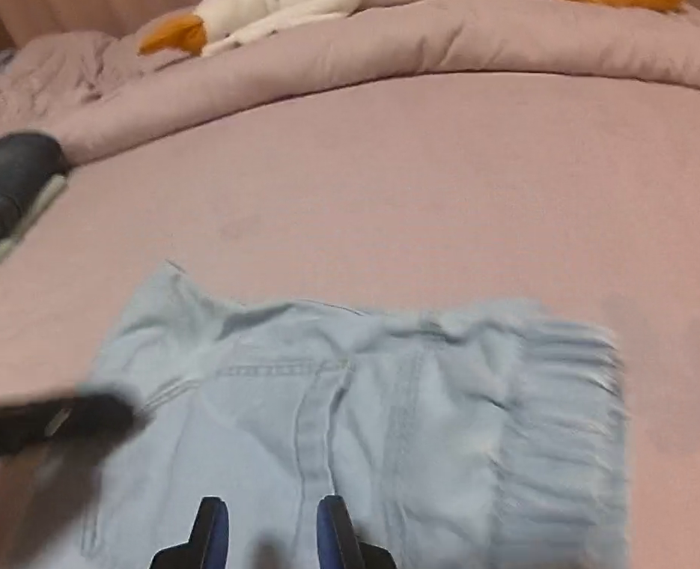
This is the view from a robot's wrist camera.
What depth does the camera see the spot at pixel (223,446) at? Measure in millimeters. Just the number. 206
Estimate the distance between the camera and the rolled pink duvet @ (501,50). Measure in millimeters. Just the number. 510
Can you tell how far the spot at pixel (312,7) is from the camera? Measure in millimeters. Just the number. 649
Now find how far the spot at pixel (302,414) is from the rolled pink duvet @ (501,50). Measure in millimeters. Just the number. 515
What is the distance between the camera and the spot at pixel (564,35)? Measure in millimeters. Just the number. 489
Tell me the distance from the viewpoint to the spot at pixel (302,414). Measure in millimeters. Just the number. 208
Is the spot at pixel (308,319) more in the foreground than the spot at pixel (258,121)? True or false? True.
